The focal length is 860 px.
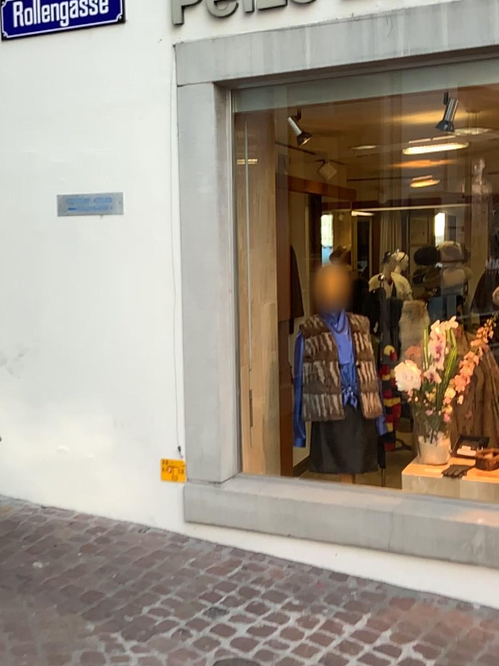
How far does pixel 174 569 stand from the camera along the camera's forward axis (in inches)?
151

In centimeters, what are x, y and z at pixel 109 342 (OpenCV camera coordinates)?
(-71, 5, 434)

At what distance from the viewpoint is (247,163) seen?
439 centimetres

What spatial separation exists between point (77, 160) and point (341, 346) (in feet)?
5.50

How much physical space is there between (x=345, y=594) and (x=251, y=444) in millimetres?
1114

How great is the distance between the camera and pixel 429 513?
3.70 meters

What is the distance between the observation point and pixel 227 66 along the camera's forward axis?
154 inches

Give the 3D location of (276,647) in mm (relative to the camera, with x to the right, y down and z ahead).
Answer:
(97, 1156, 3214)

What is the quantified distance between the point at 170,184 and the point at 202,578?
180cm

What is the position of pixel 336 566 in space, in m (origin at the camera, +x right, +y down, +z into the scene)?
(0.39, 1.03, 3.88)

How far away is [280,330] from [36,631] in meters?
2.15

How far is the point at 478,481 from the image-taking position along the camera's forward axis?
161 inches

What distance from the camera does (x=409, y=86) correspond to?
3.75 metres

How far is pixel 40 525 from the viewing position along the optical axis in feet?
14.0

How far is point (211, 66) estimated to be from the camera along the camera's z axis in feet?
13.0

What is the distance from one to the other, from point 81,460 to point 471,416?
2020 millimetres

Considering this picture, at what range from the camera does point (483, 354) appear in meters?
4.41
